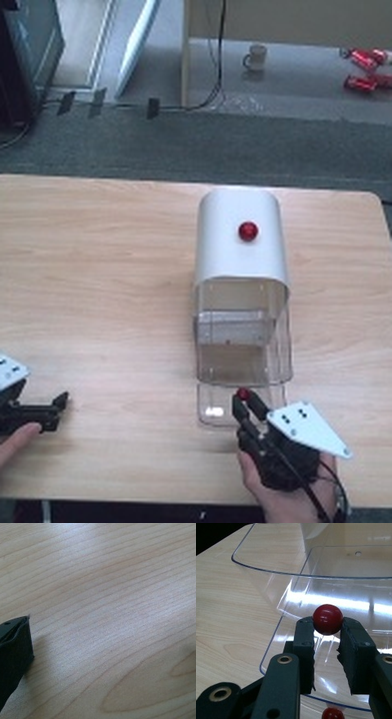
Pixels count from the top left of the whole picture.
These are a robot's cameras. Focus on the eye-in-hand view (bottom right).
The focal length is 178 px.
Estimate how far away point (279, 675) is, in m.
0.062
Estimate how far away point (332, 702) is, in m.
0.171
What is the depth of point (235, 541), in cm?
53.0
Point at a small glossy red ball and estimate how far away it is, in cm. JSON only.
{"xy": [327, 619], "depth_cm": 10.1}
